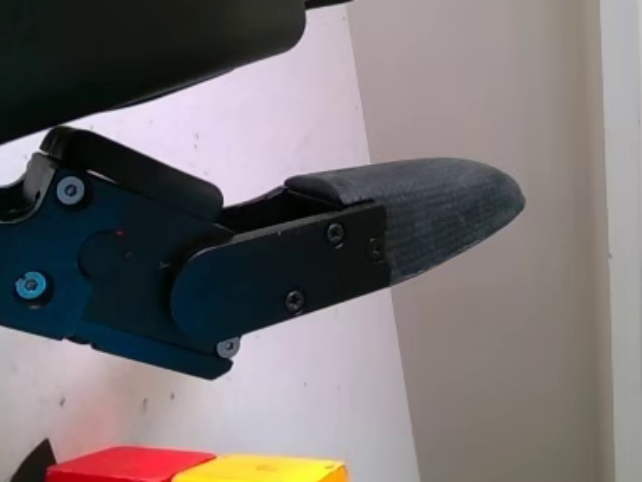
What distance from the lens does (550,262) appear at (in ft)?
1.403

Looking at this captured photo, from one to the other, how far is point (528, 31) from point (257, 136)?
0.622 ft

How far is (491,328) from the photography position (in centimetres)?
45.4

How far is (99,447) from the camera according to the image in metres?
0.195

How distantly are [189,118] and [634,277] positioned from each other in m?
0.279

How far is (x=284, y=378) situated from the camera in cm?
30.5

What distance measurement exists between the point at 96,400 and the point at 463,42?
30.0cm

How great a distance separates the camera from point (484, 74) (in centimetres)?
39.7

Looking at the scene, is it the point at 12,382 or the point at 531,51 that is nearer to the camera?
the point at 12,382

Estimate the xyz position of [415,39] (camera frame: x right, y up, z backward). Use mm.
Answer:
(57, 122, -400)

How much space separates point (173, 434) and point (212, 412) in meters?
0.024

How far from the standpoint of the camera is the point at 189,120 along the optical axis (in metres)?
0.236

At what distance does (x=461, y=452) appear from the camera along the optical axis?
1.608 feet

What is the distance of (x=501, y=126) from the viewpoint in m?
0.405

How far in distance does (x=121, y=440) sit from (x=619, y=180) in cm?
29.3

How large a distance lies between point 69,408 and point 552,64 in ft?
1.053

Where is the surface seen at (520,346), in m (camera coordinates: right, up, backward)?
(0.129, -0.068, -0.454)

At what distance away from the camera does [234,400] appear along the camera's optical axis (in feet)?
0.864

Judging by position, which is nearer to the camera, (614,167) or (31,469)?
(31,469)

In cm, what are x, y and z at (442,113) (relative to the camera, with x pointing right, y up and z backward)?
(7.4, 7.9, -41.2)
